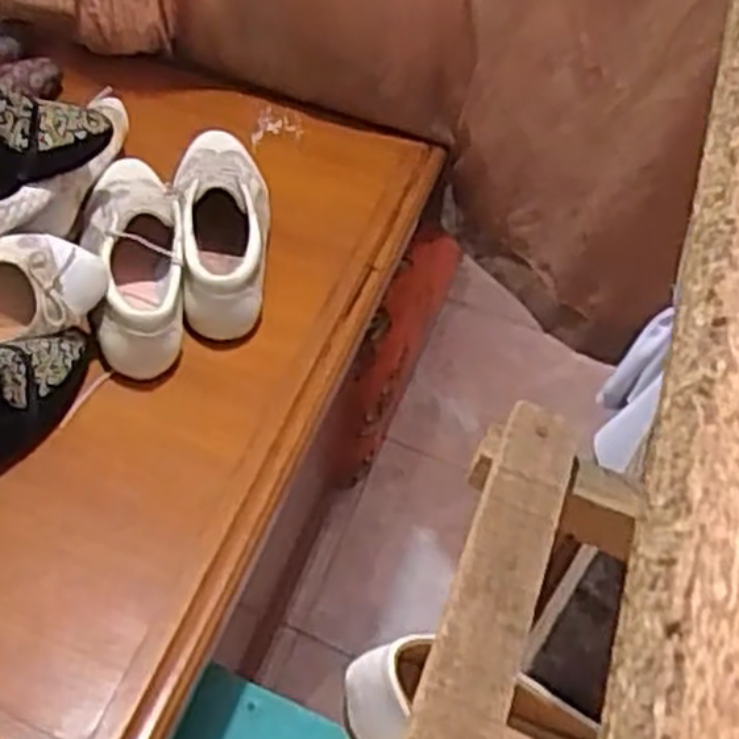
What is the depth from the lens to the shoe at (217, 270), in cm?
94.1
